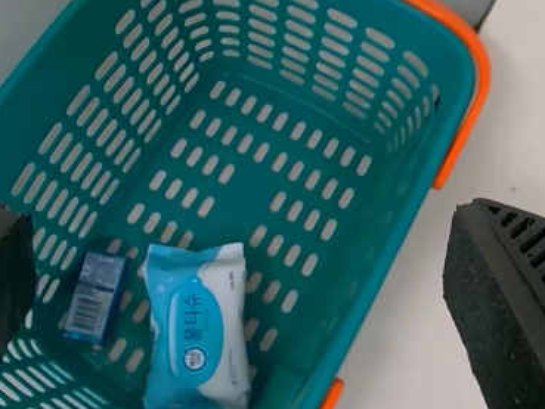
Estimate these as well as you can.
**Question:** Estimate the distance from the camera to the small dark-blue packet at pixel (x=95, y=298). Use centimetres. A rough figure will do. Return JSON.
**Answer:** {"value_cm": 50}

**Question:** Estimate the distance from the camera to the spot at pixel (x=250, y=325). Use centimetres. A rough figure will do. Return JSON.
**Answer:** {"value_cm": 52}

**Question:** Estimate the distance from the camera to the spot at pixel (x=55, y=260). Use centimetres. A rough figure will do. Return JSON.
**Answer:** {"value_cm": 49}

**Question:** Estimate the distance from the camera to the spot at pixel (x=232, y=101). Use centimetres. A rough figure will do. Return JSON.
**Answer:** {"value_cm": 57}

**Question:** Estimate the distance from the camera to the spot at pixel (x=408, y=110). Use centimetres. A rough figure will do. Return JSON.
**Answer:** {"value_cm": 47}

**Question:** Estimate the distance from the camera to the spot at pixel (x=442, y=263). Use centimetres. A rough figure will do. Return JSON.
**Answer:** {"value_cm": 39}

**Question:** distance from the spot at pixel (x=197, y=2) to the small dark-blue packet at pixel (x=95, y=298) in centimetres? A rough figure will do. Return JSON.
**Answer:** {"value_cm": 27}

